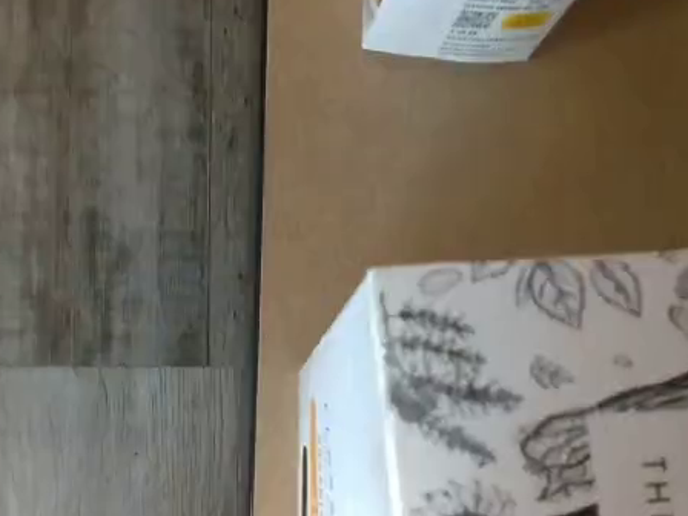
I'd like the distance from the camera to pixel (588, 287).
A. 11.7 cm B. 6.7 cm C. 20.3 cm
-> A.
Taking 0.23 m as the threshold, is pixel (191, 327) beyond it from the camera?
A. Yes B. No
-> A.
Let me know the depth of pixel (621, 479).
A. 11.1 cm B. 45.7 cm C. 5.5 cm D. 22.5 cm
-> A.
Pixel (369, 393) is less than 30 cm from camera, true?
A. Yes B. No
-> A.
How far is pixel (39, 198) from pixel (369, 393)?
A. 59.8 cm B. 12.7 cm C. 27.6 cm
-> C.
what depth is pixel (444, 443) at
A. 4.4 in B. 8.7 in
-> A.
